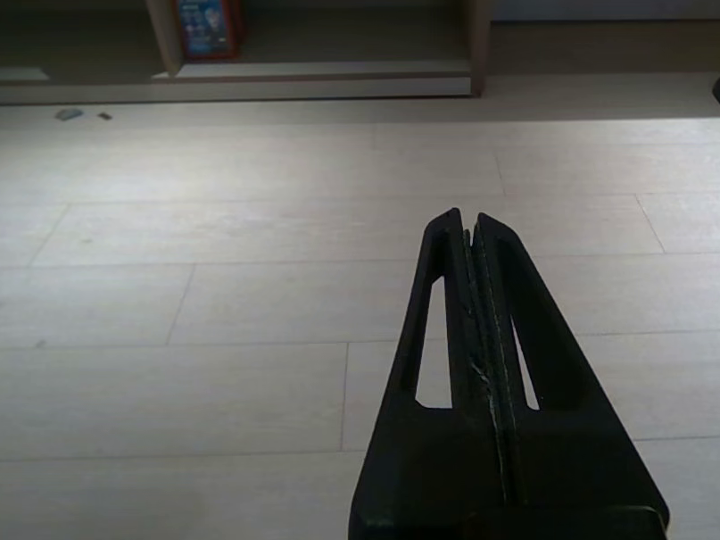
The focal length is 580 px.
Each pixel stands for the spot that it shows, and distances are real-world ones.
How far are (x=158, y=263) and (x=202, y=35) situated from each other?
0.757 m

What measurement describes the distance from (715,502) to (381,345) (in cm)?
52.1

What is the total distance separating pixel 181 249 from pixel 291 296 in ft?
0.864

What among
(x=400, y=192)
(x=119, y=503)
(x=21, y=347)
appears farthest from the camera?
(x=400, y=192)

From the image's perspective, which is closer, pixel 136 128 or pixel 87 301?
pixel 87 301

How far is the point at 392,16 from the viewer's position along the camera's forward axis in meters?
1.773

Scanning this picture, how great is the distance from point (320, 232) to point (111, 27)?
113.4 cm

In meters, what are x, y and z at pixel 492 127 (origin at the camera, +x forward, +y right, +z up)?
(1.419, 0.337, 0.362)

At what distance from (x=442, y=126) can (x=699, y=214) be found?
0.634 meters

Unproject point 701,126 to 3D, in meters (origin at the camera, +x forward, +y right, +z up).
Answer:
(1.370, 0.876, 0.368)

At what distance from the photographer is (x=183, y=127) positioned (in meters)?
1.497

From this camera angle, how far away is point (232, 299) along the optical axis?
41.34 inches

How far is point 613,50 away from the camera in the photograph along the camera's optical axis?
1.698 meters

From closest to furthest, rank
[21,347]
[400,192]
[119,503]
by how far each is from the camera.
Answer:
[119,503] → [21,347] → [400,192]

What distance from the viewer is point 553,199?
47.00 inches

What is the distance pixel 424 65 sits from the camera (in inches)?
60.26

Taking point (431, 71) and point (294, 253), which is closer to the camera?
point (294, 253)

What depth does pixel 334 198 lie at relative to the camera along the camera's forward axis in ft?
4.092

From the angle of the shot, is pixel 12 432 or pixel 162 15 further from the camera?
pixel 162 15

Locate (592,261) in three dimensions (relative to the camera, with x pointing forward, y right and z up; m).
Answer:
(1.055, 0.445, 0.017)

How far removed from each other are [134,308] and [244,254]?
0.695 ft

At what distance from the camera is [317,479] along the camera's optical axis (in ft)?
2.609

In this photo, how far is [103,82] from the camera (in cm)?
156.2
